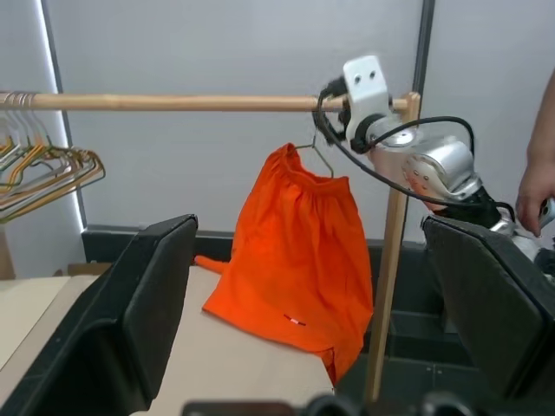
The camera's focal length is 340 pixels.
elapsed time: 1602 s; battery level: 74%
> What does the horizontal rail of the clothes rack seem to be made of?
Light-coloured wood.
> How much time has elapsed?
The elapsed time is 1602 s.
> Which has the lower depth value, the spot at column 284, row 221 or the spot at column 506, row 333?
the spot at column 506, row 333
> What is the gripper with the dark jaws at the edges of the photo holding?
It isn't holding anything; its jaws are open.
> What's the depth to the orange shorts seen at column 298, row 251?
59.0 cm
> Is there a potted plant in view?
No, there isn't.
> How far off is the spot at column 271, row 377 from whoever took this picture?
43.2 cm
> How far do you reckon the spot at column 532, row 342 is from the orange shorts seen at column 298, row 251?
52.9 cm
